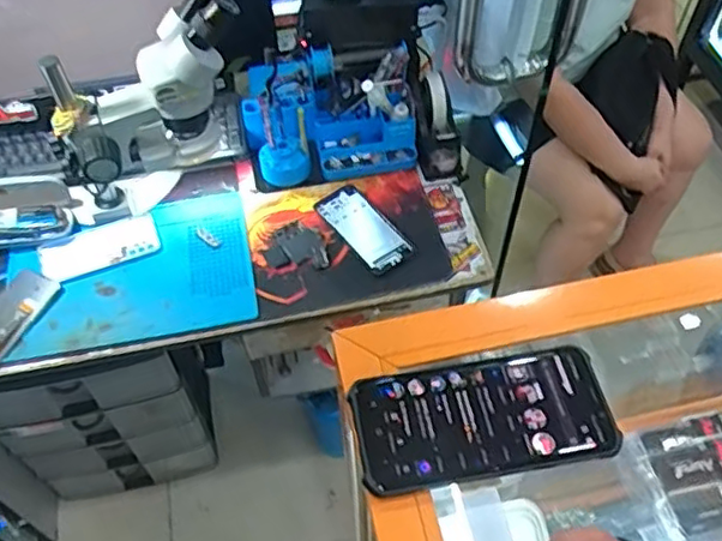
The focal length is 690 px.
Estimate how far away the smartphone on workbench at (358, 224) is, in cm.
101.4
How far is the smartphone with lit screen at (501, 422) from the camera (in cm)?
41.4
